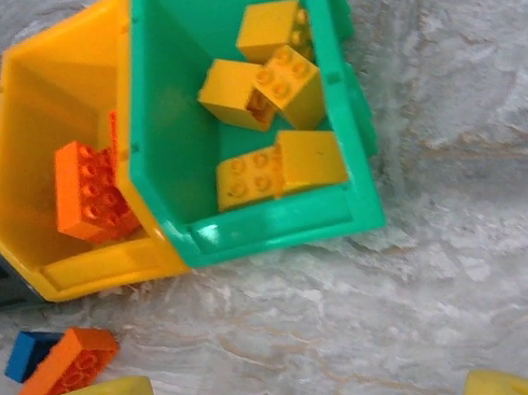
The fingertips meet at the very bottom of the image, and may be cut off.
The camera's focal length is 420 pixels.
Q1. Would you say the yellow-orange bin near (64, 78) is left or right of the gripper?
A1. left

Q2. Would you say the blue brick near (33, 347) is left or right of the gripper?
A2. left

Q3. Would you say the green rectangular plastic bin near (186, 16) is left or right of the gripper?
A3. left

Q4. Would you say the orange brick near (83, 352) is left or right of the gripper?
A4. left

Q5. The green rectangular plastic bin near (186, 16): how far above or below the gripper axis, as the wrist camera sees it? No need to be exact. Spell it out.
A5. nine centimetres up

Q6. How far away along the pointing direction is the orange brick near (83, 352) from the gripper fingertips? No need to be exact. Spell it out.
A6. fifteen centimetres

